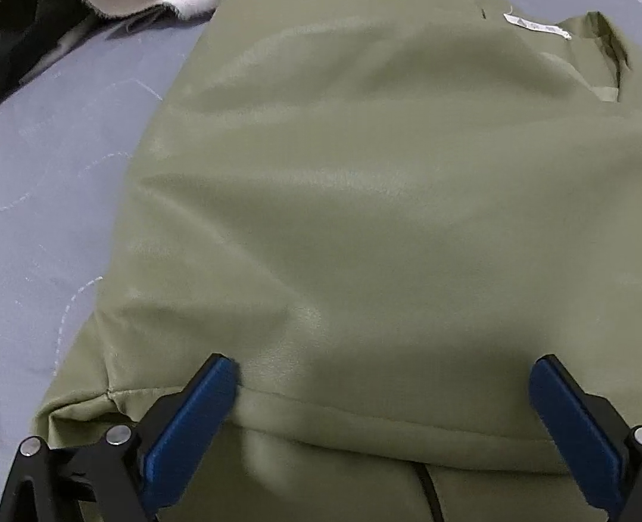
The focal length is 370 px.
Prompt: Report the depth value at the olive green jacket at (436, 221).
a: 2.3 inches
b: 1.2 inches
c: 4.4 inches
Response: c: 4.4 inches

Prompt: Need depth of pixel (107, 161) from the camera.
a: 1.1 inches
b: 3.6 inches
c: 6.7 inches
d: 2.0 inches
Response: c: 6.7 inches

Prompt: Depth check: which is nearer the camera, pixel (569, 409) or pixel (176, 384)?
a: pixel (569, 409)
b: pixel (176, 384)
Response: a: pixel (569, 409)

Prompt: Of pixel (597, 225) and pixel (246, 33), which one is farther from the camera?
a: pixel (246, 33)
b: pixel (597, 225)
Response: a: pixel (246, 33)

